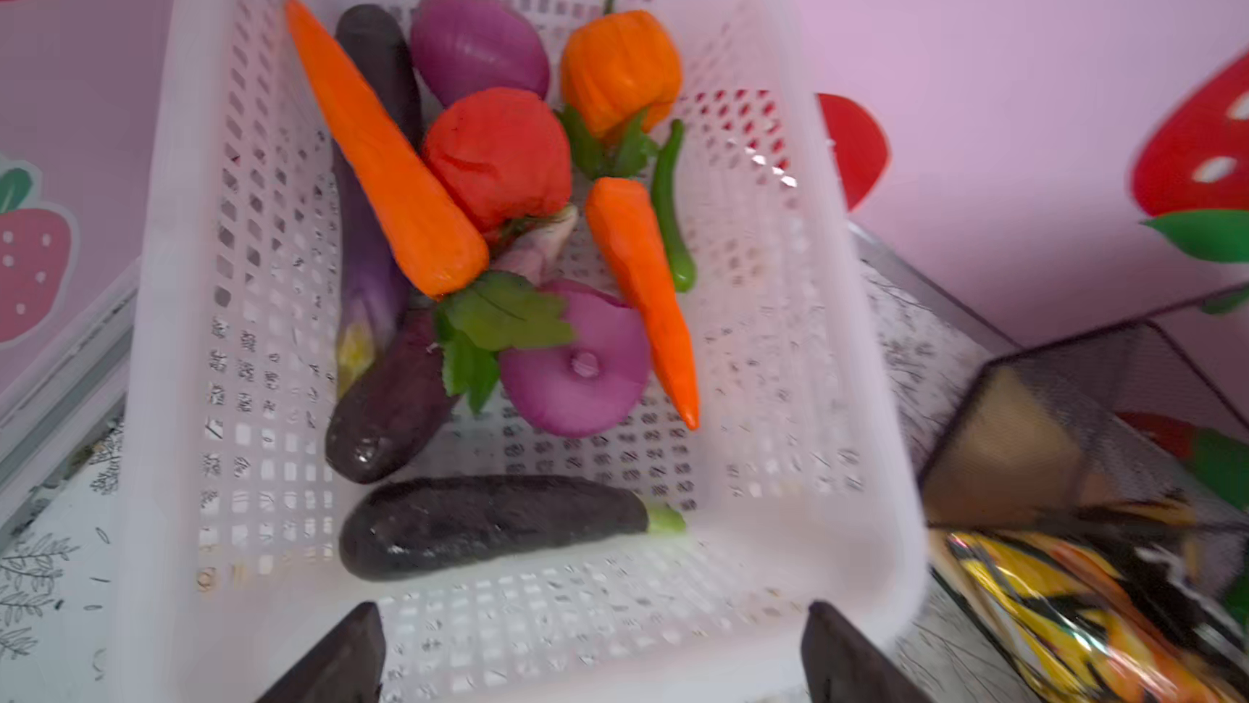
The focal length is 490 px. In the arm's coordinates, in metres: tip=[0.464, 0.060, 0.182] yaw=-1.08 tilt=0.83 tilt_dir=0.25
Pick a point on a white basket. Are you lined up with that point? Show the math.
White basket: pixel (169, 272)
Going straight down, the gripper lands at: (506, 570)
Error right in the picture: about -0.117 m
Error up in the picture: about 0.087 m
Picture right, in the arm's axes = (cos(yaw), sin(yaw)) = (cos(-1.08), sin(-1.08)) = (0.471, -0.882)
Picture up, in the arm's axes = (-sin(yaw), cos(yaw)) = (0.882, 0.471)
Move = error right * picture right + error up * picture up = -0.117 * (0.471, -0.882) + 0.087 * (0.882, 0.471) = (0.022, 0.144) m
New position = tip + move = (0.464, 0.060) + (0.022, 0.144) = (0.486, 0.204) m
Length of the move = sqrt(0.022^2 + 0.144^2) = 0.146 m
Lined up (within 0.02 m)? 0.146 >= 0.02, so no
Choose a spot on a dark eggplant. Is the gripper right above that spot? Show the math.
Dark eggplant: pixel (494, 523)
Going straight down, the gripper lands at: (506, 570)
Error right in the picture: about -0.011 m
Error up in the picture: about 0.020 m
Picture right, in the arm's axes = (cos(yaw), sin(yaw)) = (cos(-1.08), sin(-1.08)) = (0.471, -0.882)
Picture up, in the arm's axes = (-sin(yaw), cos(yaw)) = (0.882, 0.471)
Move = error right * picture right + error up * picture up = -0.011 * (0.471, -0.882) + 0.020 * (0.882, 0.471) = (0.012, 0.019) m
New position = tip + move = (0.464, 0.060) + (0.012, 0.019) = (0.476, 0.079) m
Length of the move = sqrt(0.012^2 + 0.019^2) = 0.022 m
Lined up (within 0.02 m)? 0.022 >= 0.02, so no
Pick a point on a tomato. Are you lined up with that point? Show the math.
Tomato: pixel (501, 154)
Going straight down, the gripper lands at: (506, 570)
Error right in the picture: about -0.021 m
Error up in the picture: about 0.169 m
Picture right, in the arm's axes = (cos(yaw), sin(yaw)) = (cos(-1.08), sin(-1.08)) = (0.471, -0.882)
Picture up, in the arm's axes = (-sin(yaw), cos(yaw)) = (0.882, 0.471)
Move = error right * picture right + error up * picture up = -0.021 * (0.471, -0.882) + 0.169 * (0.882, 0.471) = (0.139, 0.098) m
New position = tip + move = (0.464, 0.060) + (0.139, 0.098) = (0.603, 0.158) m
Length of the move = sqrt(0.139^2 + 0.098^2) = 0.170 m
Lined up (within 0.02 m)? 0.170 >= 0.02, so no
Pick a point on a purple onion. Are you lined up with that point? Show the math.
Purple onion: pixel (575, 377)
Going straight down, the gripper lands at: (506, 570)
Error right in the picture: about 0.019 m
Error up in the picture: about 0.078 m
Picture right, in the arm's axes = (cos(yaw), sin(yaw)) = (cos(-1.08), sin(-1.08)) = (0.471, -0.882)
Picture up, in the arm's axes = (-sin(yaw), cos(yaw)) = (0.882, 0.471)
Move = error right * picture right + error up * picture up = 0.019 * (0.471, -0.882) + 0.078 * (0.882, 0.471) = (0.078, 0.020) m
New position = tip + move = (0.464, 0.060) + (0.078, 0.020) = (0.542, 0.080) m
Length of the move = sqrt(0.078^2 + 0.020^2) = 0.081 m
Lined up (within 0.02 m)? 0.081 >= 0.02, so no
